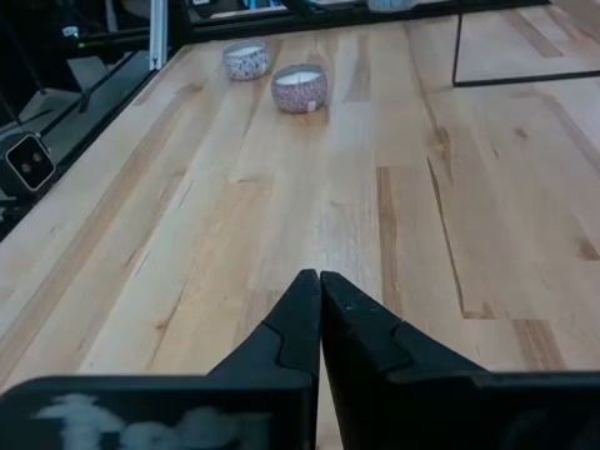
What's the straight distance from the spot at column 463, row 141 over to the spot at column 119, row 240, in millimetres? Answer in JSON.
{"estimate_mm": 308}

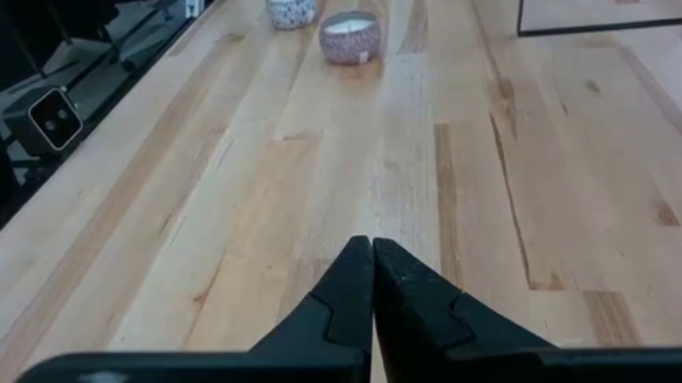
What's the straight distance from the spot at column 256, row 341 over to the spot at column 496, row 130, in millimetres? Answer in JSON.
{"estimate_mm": 228}

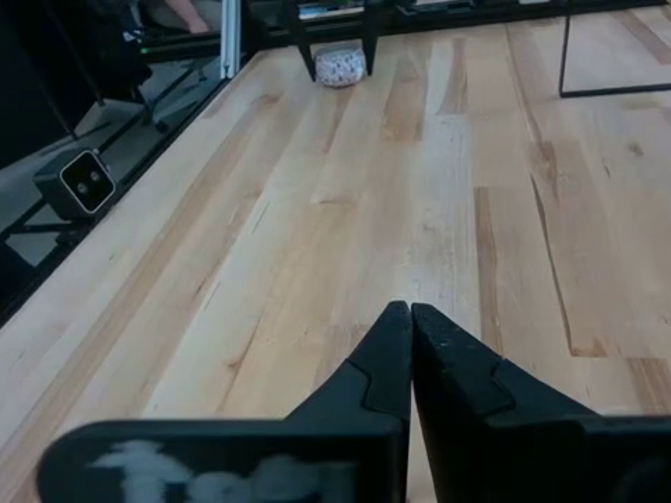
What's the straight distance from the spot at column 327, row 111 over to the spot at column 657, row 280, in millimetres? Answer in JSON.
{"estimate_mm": 366}

